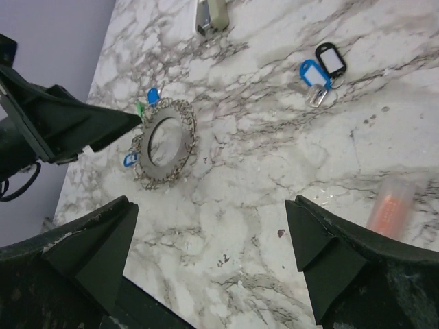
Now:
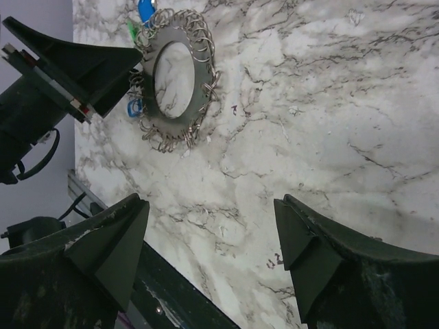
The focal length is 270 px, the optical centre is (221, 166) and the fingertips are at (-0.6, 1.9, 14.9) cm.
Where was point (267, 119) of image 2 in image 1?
[225, 165]
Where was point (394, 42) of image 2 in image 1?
[288, 125]
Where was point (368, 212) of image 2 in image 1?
[278, 214]
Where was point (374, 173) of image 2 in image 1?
[281, 191]
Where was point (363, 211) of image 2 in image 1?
[275, 214]
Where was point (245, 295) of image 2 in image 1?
[199, 295]
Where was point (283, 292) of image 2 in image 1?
[227, 283]
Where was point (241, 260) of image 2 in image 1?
[199, 266]
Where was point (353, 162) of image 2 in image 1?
[270, 186]
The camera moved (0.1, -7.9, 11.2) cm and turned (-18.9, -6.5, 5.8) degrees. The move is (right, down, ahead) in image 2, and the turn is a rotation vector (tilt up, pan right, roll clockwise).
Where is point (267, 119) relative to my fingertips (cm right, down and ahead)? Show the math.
Match in image 1: (225, 165)
Lens distortion: small
With the camera's turn undone = (225, 165) rotated by (18.9, 6.5, -5.8) degrees = (252, 70)
Disparity in y = 70 − 119 = -49 px
Pixels from centre = 70 − 166 = -96 px
Depth = (focal length × move down − pixels from centre × move ahead) ÷ disparity = (270 × (-7.9) − (-96) × 11.2) ÷ (-49) = (-2133 − (-1075.2)) ÷ (-49) = -1057.8 ÷ (-49) = 21.6 cm
Right of the camera = (x − centre x) × depth ÷ focal length = (267 − 221) × 21.6 ÷ 270 = 3.7 cm
Down from the camera = (y − centre y) × depth ÷ focal length = (119 − 166) × 21.6 ÷ 270 = -3.8 cm
From the fingertips = (right, down, depth) − fingertips = (3.7, -3.8, 21.6) − (-0.6, 1.9, 14.9) = (4.3, -5.7, 6.7) cm
Is that point where the fingertips would close? no
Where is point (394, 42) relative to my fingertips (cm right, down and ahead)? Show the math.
Match in image 1: (288, 125)
Lens distortion: small
With the camera's turn undone = (288, 125) rotated by (18.9, 6.5, -5.8) degrees = (322, 12)
Disparity in x = 322 − 394 = -72 px
Pixels from centre = 322 − 221 = 101 px
Depth = (focal length × move right − pixels from centre × move ahead) ÷ disparity = (270 × 0.1 − 101 × 11.2) ÷ (-72) = (27 − 1131.2) ÷ (-72) = -1104.2 ÷ (-72) = 15.3 cm
Right of the camera ≈ 10.0 cm
Down from the camera ≈ -7.1 cm
From the fingertips = (right, down, depth) − fingertips = (10.0, -7.1, 15.3) − (-0.6, 1.9, 14.9) = (10.6, -9.0, 0.4) cm
Is that point where the fingertips would close? no
